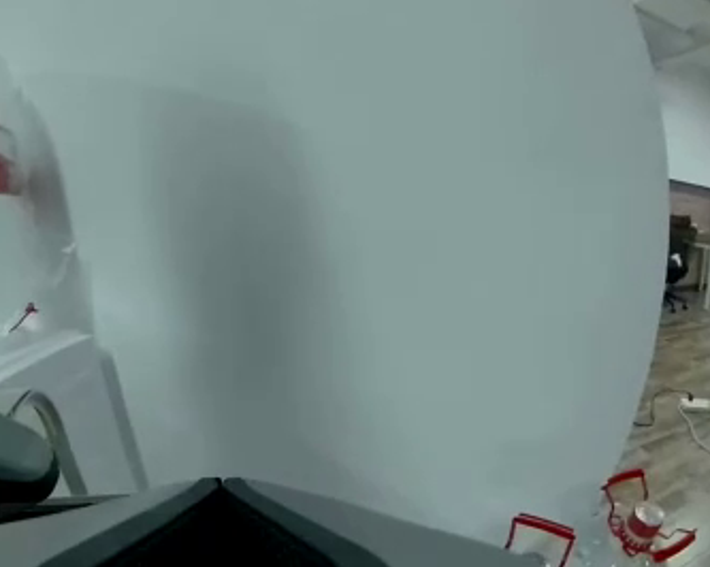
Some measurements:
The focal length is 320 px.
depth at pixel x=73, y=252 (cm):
35.6
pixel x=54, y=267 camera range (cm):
33.2
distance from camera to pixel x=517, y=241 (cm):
47.0
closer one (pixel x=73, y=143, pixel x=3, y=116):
pixel x=3, y=116
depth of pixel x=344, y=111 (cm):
40.5
